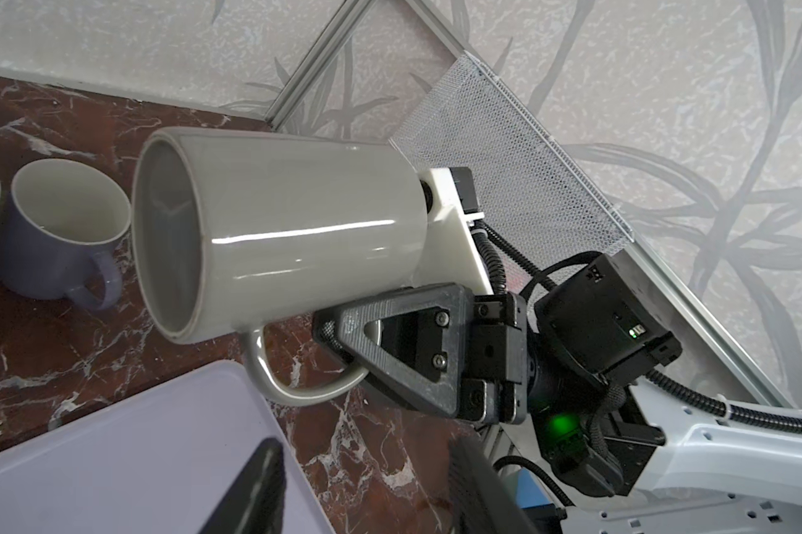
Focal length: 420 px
- To centre the purple mug by trimming the frame, which side should I trim, right or left?
- right
- Coming at the purple mug from the side opposite the gripper: is that from the left or right in the image?
- left
